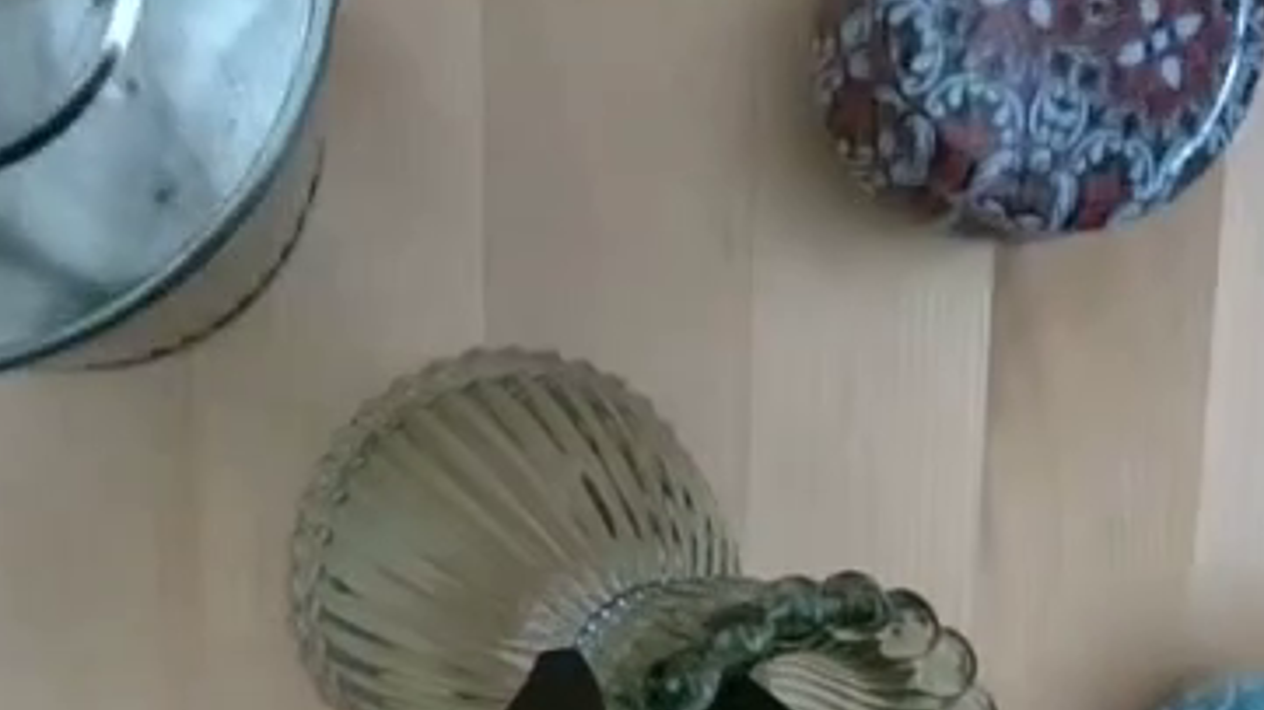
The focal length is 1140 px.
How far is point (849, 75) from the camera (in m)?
0.171
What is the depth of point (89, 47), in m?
0.095
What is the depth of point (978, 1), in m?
0.157
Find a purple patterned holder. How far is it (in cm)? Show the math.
Position in the image: (1041, 19)
Opposite edges: (817, 66), (1262, 66)
Span in the image = 1262 - 817 = 445 px
Real span ≈ 6.5 cm
Distance from the camera = focal length × real span / span in the image = 1140 × 6.5 / 445 = 16.7 cm
